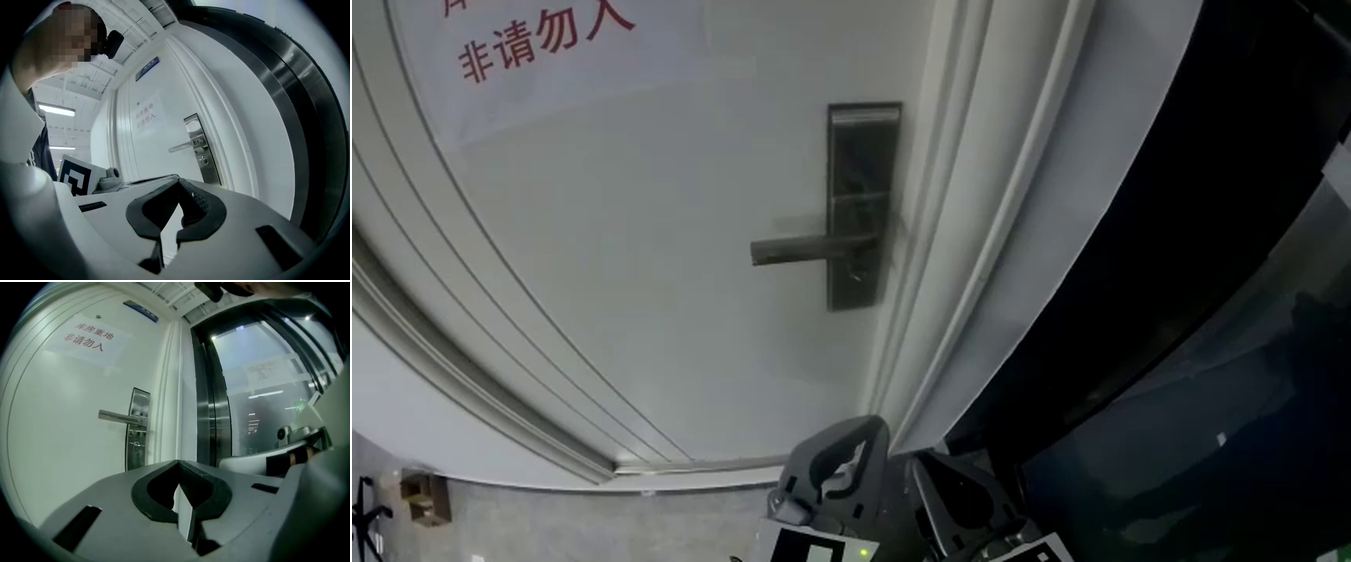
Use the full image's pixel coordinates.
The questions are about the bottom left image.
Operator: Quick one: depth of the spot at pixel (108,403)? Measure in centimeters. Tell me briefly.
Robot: About 20.7 cm from the camera.
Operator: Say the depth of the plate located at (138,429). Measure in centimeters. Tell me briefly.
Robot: Depth: 26.3 cm.
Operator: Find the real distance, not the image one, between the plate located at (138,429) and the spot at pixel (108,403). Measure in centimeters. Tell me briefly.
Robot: roughly 12.5 cm
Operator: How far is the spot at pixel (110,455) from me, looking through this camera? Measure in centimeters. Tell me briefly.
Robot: About 19.6 cm from the camera.
